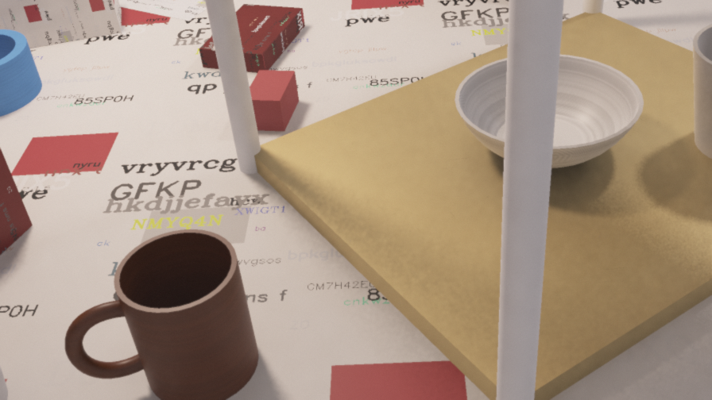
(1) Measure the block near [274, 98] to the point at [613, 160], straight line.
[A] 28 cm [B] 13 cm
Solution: A
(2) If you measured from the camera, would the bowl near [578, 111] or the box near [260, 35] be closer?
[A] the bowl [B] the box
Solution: A
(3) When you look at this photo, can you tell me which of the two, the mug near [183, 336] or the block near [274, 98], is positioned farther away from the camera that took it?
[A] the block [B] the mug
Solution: A
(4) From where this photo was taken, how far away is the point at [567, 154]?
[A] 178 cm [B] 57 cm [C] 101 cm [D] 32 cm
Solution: B
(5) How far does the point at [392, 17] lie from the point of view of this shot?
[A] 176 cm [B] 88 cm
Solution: B
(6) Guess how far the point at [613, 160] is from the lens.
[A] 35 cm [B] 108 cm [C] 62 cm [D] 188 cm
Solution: C
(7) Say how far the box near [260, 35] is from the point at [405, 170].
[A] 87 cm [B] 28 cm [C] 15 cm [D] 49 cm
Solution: B
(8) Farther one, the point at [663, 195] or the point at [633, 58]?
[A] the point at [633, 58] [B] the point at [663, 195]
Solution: A
